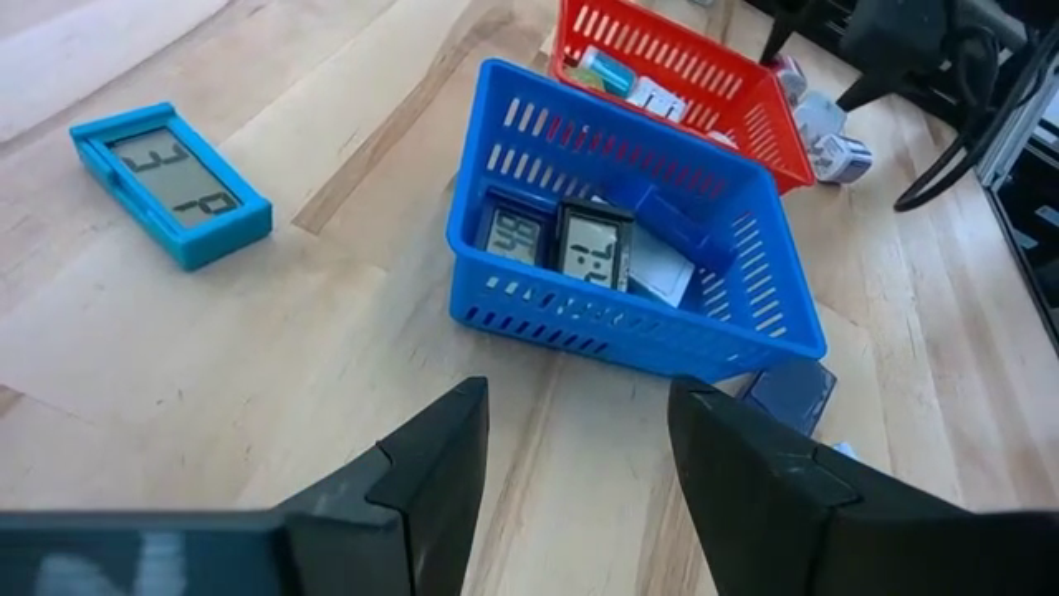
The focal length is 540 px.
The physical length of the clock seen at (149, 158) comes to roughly six centimetres.
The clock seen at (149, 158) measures four centimetres across.
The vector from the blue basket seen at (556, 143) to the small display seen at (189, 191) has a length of fifteen centimetres.
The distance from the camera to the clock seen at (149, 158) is nineteen centimetres.
